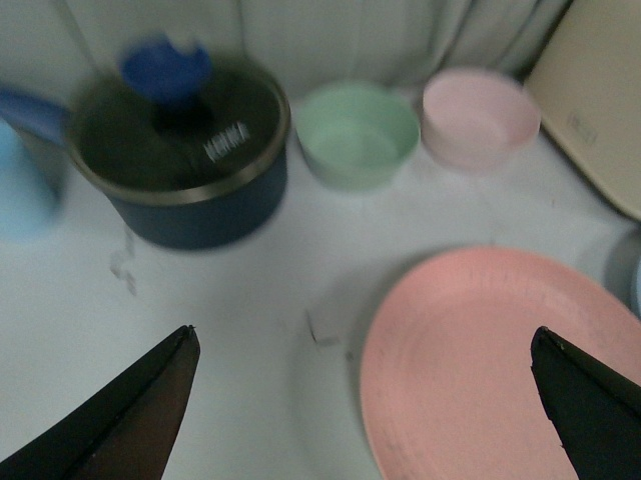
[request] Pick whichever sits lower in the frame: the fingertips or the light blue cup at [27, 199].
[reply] the fingertips
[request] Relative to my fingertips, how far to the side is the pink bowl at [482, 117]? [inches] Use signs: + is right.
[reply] 6.8
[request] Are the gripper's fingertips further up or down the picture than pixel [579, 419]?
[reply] up
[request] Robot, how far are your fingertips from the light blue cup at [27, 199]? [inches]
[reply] 13.2
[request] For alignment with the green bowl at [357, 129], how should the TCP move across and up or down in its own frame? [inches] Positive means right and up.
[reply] (1.2, -1.4)
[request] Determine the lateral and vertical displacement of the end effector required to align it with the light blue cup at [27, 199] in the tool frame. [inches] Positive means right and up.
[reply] (-9.7, -2.3)
